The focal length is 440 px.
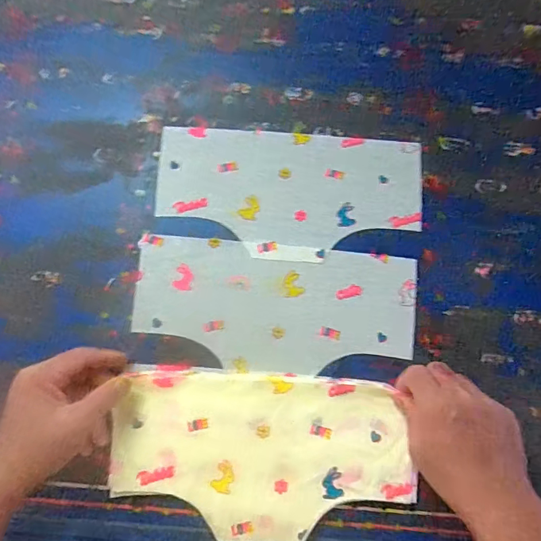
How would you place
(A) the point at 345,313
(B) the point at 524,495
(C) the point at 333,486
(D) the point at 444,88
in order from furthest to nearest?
(D) the point at 444,88 → (A) the point at 345,313 → (C) the point at 333,486 → (B) the point at 524,495

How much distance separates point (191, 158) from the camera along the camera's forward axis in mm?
515

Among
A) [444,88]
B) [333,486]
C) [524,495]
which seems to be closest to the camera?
[524,495]

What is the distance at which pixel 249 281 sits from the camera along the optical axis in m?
0.488

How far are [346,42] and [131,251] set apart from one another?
0.375 m

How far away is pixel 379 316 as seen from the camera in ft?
1.584

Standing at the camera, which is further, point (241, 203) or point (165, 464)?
point (241, 203)

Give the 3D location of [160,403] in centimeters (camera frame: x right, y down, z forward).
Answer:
(-11.2, 13.6, 44.8)

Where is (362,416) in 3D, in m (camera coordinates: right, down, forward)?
(0.095, 0.150, 0.453)

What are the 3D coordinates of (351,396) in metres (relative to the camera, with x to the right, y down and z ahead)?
(0.084, 0.131, 0.455)

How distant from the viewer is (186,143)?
0.519m

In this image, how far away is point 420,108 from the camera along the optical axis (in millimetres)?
542

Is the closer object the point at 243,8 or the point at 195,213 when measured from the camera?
the point at 195,213

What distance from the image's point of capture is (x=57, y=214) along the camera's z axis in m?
0.506

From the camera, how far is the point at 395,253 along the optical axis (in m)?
0.499

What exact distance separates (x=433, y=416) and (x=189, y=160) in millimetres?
373

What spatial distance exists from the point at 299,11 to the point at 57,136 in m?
0.342

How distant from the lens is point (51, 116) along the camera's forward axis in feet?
1.742

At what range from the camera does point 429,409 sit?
39.0 cm

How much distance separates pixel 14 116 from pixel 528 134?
24.39 inches

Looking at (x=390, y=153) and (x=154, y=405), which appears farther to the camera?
(x=390, y=153)

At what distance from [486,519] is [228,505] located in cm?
22.9

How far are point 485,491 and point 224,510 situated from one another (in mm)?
238
